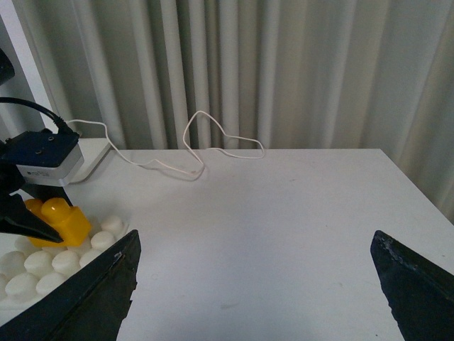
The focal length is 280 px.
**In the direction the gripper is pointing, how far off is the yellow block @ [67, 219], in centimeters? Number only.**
15.3

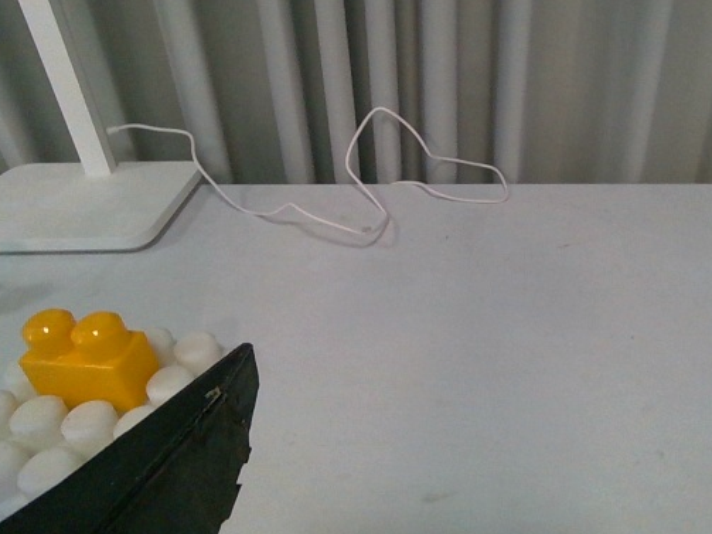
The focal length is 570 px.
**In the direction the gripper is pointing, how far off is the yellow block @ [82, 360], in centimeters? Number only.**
14.5

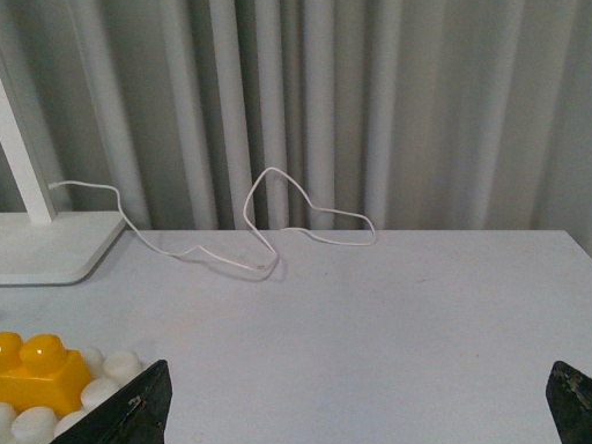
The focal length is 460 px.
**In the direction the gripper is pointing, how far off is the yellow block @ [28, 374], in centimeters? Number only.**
14.5

